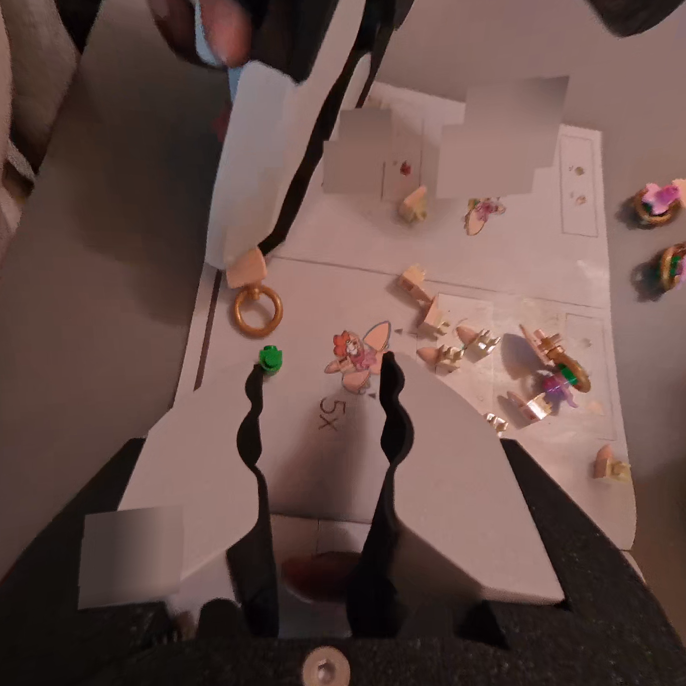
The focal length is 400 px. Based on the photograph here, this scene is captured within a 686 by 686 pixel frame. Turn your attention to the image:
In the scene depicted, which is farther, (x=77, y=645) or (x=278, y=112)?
(x=278, y=112)

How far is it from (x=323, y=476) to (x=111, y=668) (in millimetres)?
98

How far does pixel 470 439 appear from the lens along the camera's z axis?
3.56 inches

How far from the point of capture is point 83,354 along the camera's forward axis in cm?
14.4

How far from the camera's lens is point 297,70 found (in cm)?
10.7

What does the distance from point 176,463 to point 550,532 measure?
73mm

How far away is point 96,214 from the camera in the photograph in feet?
0.54

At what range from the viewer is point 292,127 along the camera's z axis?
0.377ft

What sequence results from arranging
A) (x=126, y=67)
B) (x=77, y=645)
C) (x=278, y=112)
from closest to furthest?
(x=77, y=645)
(x=278, y=112)
(x=126, y=67)

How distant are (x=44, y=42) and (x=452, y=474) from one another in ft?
0.75

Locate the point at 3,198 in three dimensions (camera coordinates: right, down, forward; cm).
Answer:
(-13.0, -5.4, 15.9)

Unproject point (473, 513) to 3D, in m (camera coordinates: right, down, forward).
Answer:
(0.024, 0.032, 0.072)

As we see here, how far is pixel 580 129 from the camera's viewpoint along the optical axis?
22.4 cm

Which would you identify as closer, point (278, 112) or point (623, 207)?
point (278, 112)

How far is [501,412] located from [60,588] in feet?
0.49

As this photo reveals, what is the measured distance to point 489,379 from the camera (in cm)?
16.6

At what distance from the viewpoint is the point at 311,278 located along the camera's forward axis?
0.17 m

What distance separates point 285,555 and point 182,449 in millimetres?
69

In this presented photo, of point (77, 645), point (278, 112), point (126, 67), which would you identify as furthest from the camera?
point (126, 67)

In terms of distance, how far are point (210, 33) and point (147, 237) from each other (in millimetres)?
77

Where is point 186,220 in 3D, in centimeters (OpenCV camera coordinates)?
(-6.4, -4.8, 17.1)

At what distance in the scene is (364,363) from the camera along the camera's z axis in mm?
160
